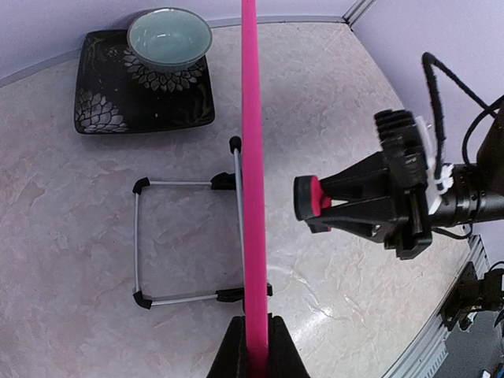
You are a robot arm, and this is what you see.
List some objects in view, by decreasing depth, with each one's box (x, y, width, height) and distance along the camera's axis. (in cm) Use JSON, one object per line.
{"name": "light blue bowl", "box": [128, 8, 85, 64], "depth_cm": 36.6}
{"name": "black square plate", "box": [74, 30, 141, 105], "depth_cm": 34.4}

